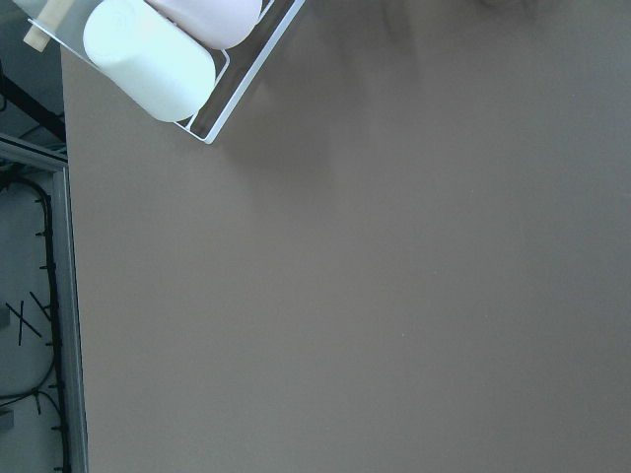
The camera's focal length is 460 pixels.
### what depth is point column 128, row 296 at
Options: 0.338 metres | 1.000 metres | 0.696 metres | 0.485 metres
0.485 metres

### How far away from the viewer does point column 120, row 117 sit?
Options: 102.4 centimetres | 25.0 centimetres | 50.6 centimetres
50.6 centimetres

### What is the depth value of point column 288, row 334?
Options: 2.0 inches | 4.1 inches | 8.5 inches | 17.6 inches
17.6 inches

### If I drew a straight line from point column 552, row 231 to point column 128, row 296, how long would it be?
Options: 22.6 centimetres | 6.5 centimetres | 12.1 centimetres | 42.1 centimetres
42.1 centimetres

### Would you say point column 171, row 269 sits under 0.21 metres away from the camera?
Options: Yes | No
No

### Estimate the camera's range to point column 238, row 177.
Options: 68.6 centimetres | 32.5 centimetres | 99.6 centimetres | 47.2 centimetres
47.2 centimetres

